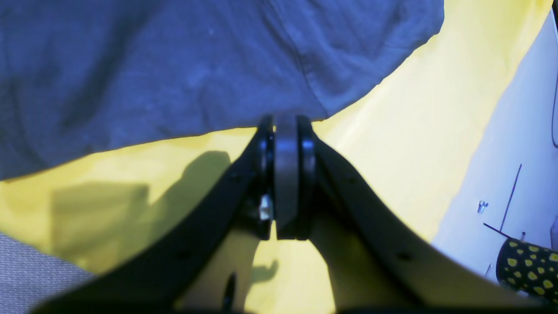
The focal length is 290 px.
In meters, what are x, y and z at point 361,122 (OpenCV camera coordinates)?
(0.076, -0.032, 0.267)

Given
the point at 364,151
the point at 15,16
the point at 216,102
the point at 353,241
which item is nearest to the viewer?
the point at 353,241

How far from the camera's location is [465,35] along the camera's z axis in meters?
0.341

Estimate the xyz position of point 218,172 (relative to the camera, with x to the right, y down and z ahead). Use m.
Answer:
(-0.041, 0.011, 0.203)

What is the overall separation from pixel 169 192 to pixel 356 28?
0.642ft

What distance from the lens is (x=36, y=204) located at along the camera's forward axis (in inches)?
6.14

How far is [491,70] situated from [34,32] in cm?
48.4

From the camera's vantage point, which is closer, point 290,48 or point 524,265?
point 290,48

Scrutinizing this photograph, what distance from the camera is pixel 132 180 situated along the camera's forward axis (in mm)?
176

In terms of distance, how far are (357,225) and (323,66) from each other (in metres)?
0.188

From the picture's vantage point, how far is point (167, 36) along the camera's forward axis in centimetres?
17.0

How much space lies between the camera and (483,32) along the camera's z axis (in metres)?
0.364

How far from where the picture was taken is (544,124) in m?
0.536

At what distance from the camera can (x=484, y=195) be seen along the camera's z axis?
16.90 inches

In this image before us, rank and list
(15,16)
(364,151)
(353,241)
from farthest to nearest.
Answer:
1. (364,151)
2. (15,16)
3. (353,241)

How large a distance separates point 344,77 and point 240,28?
99mm

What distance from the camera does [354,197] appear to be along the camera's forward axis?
74 millimetres

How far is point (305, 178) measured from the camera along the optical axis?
9.3cm

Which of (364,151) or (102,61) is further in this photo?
(364,151)

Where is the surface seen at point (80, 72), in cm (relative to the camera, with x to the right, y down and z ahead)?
(-10.2, -4.3, 15.2)

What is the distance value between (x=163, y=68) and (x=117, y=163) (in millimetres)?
60

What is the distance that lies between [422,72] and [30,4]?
319mm

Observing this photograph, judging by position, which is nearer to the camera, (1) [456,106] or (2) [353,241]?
(2) [353,241]
